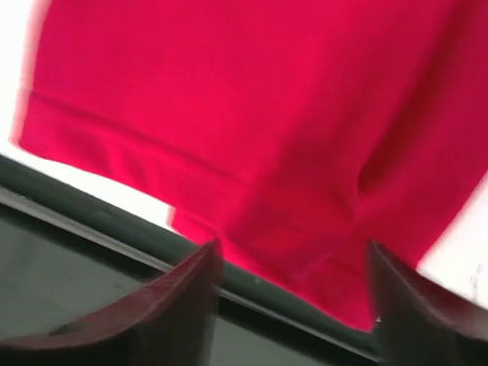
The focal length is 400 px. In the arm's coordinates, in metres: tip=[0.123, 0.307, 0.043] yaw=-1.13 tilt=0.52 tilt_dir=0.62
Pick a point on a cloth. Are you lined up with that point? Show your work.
Cloth: at (320, 102)
Where the gripper would land: (297, 227)
Offset right in the image ≈ 0.009 m
Offset up in the image ≈ 0.052 m
Image right, in the arm's axes = (cos(yaw), sin(yaw)) = (cos(-1.13), sin(-1.13)) = (0.427, -0.904)
Image up, in the arm's axes = (-sin(yaw), cos(yaw)) = (0.904, 0.427)
Move = offset right × image right + offset up × image up = 0.009 × (0.427, -0.904) + 0.052 × (0.904, 0.427) = (0.051, 0.014) m
New position = tip + move = (0.123, 0.307) + (0.051, 0.014) = (0.174, 0.321) m
Length of the move = √(0.051² + 0.014²) = 0.053 m
Lined up (within 0.02 m)? 0.053 ≥ 0.02, so no
